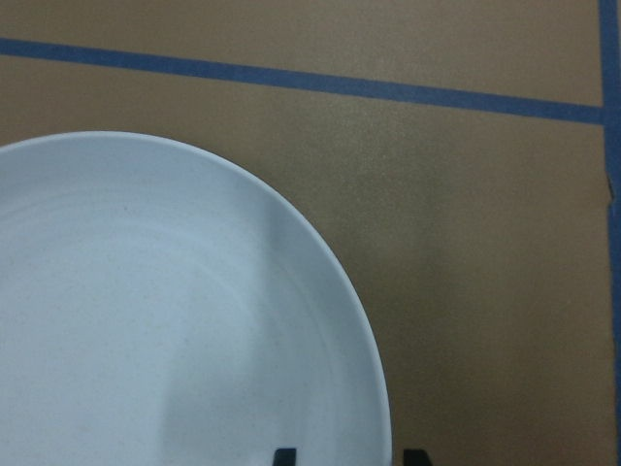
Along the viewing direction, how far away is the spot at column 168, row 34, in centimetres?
22.9 centimetres

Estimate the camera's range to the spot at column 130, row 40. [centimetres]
22.8 centimetres

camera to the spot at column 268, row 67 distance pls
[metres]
0.224 metres

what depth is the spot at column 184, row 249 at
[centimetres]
19.0 centimetres

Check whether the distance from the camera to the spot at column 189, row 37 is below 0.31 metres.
yes

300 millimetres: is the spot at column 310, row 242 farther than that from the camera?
no

